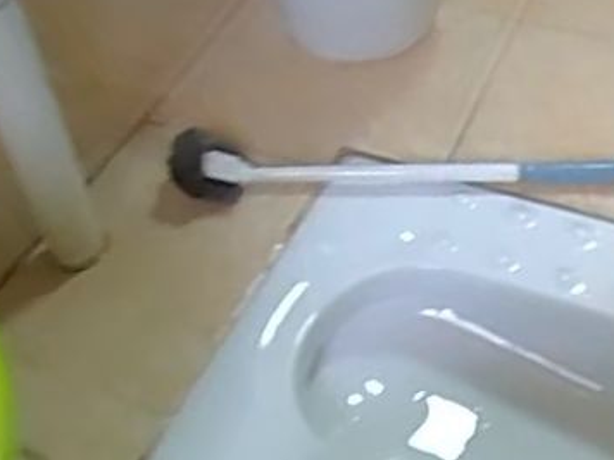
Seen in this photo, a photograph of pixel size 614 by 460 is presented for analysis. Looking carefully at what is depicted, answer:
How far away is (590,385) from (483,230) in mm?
169

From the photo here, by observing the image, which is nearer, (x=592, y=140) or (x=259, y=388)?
(x=259, y=388)

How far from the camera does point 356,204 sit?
93.2 cm

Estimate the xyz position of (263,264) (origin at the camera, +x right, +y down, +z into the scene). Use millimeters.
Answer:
(-41, 32, 926)

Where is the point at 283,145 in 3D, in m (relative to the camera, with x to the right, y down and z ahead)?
(-0.023, -0.085, 0.986)

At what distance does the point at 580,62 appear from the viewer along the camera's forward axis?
1.038m

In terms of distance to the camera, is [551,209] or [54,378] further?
[551,209]

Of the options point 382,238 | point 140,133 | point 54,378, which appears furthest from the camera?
point 140,133

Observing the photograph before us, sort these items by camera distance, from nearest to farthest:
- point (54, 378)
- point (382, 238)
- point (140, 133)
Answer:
point (54, 378), point (382, 238), point (140, 133)

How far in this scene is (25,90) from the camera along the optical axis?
0.787m

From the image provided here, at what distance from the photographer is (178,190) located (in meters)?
0.939

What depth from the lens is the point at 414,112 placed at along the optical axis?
1026 millimetres

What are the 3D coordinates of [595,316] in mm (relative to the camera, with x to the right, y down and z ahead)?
(258, 78, 861)

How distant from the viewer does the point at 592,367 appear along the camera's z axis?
33.90 inches

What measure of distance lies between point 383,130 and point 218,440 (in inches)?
14.95

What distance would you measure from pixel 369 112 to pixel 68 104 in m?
0.305

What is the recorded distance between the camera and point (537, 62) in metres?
1.050

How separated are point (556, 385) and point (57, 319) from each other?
43.8cm

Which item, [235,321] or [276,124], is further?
[276,124]

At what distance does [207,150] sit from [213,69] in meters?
0.210

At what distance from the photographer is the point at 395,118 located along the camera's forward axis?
102.6cm

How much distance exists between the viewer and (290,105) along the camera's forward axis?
1010mm

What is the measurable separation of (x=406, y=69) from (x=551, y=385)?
1.241 feet
